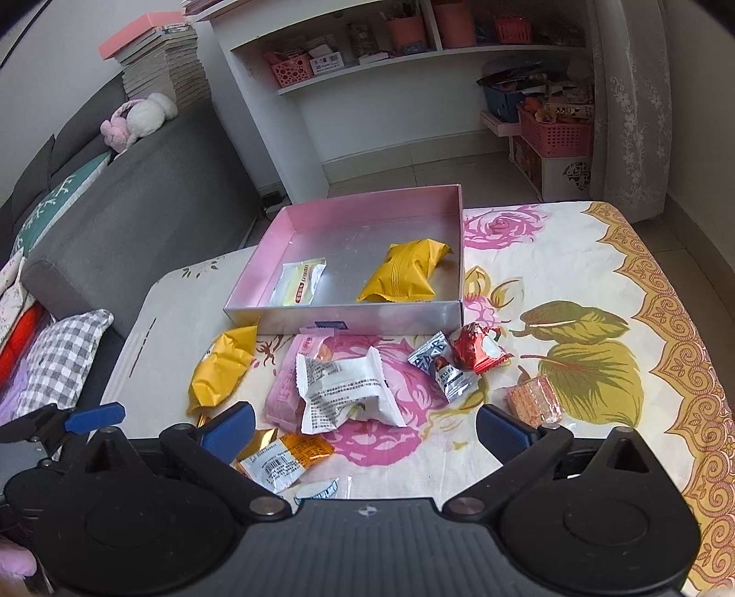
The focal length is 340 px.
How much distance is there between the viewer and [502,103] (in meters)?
0.821

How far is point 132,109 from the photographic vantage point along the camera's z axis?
22.83 inches

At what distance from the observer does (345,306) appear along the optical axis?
30.2 centimetres

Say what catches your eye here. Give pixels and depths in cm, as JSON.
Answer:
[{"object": "yellow packet", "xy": [407, 271], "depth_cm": 29.5}, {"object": "white packet", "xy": [345, 391], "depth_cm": 25.4}, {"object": "pale yellow-white packet", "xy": [301, 280], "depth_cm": 38.3}, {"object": "grey sofa", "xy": [138, 193], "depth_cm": 58.4}, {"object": "flowered cloth", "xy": [574, 322], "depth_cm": 27.7}, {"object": "pink box", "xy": [368, 207], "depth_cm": 43.3}]

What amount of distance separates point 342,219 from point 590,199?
83.1cm

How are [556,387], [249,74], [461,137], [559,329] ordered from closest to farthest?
[556,387] → [559,329] → [249,74] → [461,137]

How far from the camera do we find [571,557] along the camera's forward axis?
0.120 ft

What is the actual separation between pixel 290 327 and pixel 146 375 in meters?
0.238

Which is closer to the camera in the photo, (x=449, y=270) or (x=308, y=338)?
(x=308, y=338)

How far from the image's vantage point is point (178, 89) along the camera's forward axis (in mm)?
678

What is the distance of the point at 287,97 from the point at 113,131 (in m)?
0.533

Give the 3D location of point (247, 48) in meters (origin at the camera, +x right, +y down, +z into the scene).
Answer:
(-0.301, -0.684, 0.597)

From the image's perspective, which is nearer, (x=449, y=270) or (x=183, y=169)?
(x=449, y=270)

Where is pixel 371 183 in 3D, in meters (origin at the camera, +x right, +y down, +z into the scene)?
(0.006, -0.505, 1.153)

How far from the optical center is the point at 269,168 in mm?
1119

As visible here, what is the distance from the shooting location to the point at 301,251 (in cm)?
44.8

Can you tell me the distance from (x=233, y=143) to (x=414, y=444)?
1176mm

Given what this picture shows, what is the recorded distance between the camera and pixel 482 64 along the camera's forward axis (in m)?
0.842
